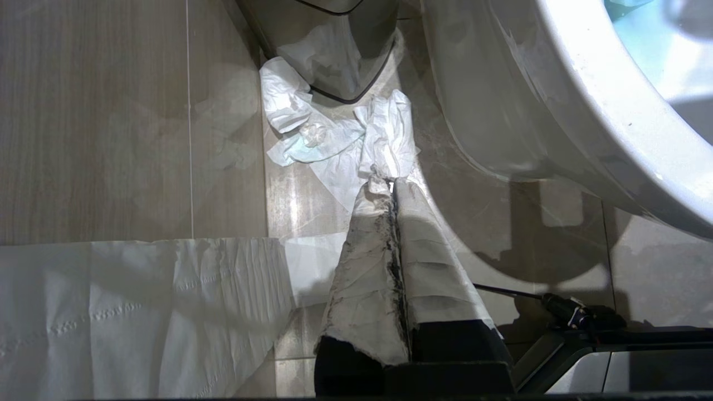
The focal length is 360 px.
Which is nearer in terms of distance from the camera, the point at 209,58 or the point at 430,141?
the point at 209,58

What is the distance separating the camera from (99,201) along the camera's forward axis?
24.0 cm

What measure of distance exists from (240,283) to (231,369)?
63mm

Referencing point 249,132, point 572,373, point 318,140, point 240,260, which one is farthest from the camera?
point 318,140

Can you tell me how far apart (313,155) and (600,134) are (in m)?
0.48

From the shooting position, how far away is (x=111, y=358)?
120mm

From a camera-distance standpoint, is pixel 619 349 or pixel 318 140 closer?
pixel 619 349

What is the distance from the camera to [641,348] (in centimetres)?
39.6

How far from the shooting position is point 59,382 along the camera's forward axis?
0.10 metres

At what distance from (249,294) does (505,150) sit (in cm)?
46.1

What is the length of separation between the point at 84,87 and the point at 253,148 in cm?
35.3

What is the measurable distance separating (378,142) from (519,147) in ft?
0.75

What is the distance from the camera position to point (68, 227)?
215mm

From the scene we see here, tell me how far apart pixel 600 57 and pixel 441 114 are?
43.7cm

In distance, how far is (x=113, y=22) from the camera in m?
0.27

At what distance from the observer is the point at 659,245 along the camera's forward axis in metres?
0.66

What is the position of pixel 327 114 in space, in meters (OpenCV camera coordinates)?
(-0.055, -0.168, 0.665)

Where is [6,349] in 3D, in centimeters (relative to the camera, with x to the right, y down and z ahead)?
(-8.9, 3.7, 9.1)

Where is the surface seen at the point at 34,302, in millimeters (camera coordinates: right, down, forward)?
(-88, 26, 98)

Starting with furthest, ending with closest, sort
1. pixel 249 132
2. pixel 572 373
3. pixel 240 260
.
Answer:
pixel 249 132, pixel 572 373, pixel 240 260

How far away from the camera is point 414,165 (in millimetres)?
664

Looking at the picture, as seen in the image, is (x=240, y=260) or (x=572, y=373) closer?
(x=240, y=260)

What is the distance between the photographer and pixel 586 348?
0.40 m
